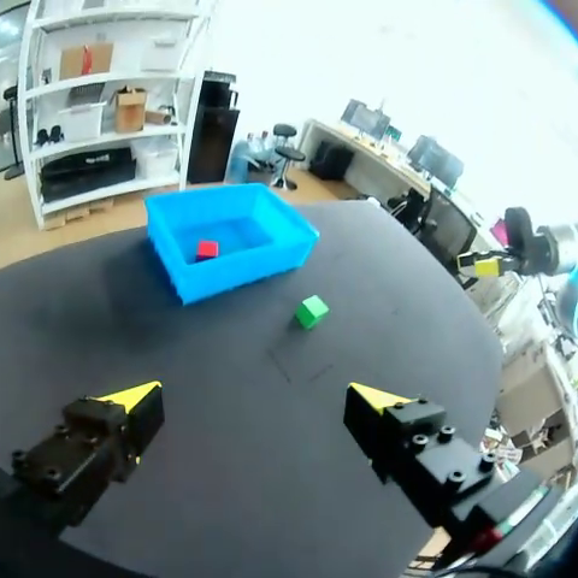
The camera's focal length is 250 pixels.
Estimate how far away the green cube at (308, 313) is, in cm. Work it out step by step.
Real size ≈ 4.7 cm
Endpoints: (298, 324), (322, 300)
Size in pixels = √((322 - 298)² + (324 - 300)²) = 34 px
Depth = focal length · real size / size in pixels = 250 · 4.7 / 34 = 34.6 cm
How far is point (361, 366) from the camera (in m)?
0.33
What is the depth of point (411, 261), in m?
0.58
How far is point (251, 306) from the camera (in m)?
0.35
